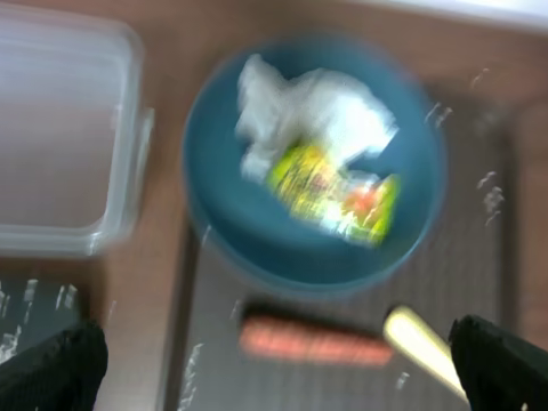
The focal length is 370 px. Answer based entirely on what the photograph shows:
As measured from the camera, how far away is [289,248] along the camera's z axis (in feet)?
1.00

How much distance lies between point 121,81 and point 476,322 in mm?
320

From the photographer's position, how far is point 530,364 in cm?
6.8

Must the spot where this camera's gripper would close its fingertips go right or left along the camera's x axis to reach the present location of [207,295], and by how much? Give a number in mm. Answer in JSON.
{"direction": "left", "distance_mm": 53}

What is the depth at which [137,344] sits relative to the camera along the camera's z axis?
290mm

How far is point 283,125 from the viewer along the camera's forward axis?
27.2 centimetres

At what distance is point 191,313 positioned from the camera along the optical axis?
0.972ft

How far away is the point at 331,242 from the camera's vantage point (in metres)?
0.31

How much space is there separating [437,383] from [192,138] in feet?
0.94

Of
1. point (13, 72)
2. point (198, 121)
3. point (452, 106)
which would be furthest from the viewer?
point (452, 106)

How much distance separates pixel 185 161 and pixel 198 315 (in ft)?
0.41

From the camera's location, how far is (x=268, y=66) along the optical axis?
0.30 m

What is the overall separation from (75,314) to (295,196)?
0.19 metres

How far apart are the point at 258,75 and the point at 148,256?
0.17 m

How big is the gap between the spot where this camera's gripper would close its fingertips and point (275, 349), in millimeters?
200

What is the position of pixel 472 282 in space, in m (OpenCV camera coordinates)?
(0.180, 0.070, 0.334)

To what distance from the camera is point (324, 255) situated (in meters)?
0.31

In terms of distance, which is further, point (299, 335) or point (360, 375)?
point (360, 375)

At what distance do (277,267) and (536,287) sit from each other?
0.26 meters

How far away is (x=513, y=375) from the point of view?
7.2cm

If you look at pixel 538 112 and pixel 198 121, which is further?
pixel 538 112

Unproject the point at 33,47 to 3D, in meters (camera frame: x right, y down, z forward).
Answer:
(-0.202, -0.133, 0.309)

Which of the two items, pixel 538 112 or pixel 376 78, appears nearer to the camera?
pixel 376 78

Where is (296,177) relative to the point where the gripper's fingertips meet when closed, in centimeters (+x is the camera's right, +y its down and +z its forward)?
(1.7, -5.5, 18.4)

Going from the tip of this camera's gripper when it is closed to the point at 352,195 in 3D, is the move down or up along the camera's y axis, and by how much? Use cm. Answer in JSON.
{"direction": "up", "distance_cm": 4.2}

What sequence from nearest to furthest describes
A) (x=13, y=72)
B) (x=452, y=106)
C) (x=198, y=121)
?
(x=198, y=121) < (x=13, y=72) < (x=452, y=106)

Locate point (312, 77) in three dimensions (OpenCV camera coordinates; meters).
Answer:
(0.033, -0.110, 0.316)
